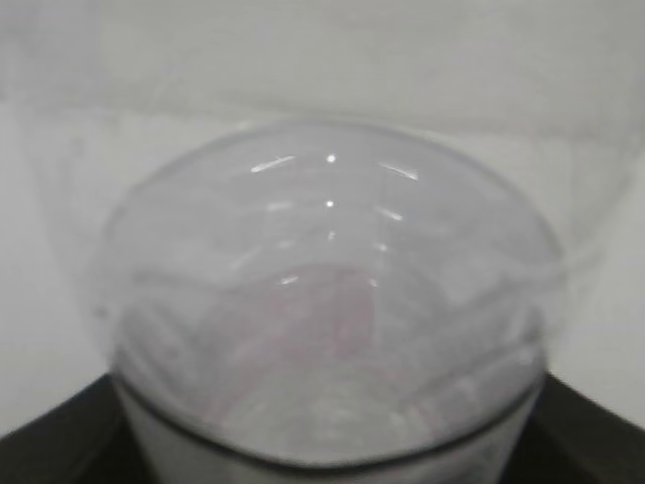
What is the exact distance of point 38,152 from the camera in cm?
33.5

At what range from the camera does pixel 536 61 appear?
33.3 cm

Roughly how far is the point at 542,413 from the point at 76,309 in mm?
218

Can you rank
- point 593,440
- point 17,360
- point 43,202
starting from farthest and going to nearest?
point 43,202 > point 17,360 > point 593,440

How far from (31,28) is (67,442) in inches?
14.51

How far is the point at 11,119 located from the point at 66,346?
0.229 m

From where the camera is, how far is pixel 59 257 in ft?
0.849

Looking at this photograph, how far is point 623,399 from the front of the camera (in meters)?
0.200

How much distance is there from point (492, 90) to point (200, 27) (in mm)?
206

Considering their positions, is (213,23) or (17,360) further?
(213,23)

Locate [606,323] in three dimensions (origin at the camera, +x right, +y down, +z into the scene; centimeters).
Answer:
(13.0, 4.5, 23.0)

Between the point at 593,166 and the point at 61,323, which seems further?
the point at 593,166

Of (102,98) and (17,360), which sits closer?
(17,360)

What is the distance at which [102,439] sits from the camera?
0.070m

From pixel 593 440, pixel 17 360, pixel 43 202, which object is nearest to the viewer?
pixel 593 440

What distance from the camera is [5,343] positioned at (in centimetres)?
21.8

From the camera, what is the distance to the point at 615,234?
0.278m

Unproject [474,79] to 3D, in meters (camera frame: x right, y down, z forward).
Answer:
(0.103, -0.101, 0.344)

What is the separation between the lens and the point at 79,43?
35.3 centimetres

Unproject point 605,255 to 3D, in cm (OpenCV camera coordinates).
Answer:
(14.9, 1.6, 26.5)

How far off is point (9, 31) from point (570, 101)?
1.303ft

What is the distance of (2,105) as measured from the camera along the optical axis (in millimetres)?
385

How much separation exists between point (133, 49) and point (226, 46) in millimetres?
67
